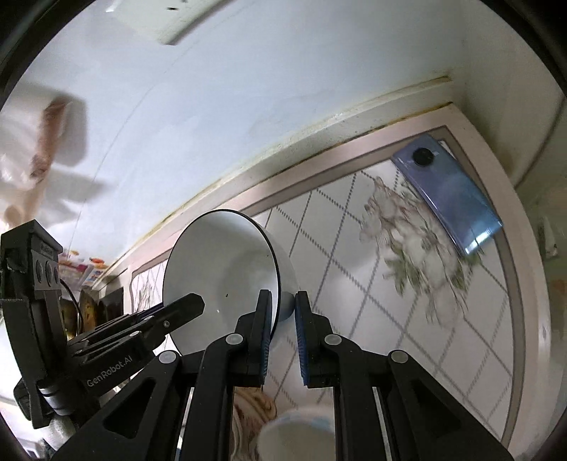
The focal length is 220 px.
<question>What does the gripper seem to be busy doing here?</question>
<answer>Picking up or placing a white bowl</answer>
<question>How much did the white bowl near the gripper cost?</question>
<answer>I can't tell its price from the photo.</answer>
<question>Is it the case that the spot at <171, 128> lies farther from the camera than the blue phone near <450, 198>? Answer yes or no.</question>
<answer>yes</answer>
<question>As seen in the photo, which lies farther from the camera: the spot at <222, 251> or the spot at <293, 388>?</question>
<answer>the spot at <293, 388></answer>
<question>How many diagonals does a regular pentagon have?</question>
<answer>A regular pentagon has five diagonals.</answer>
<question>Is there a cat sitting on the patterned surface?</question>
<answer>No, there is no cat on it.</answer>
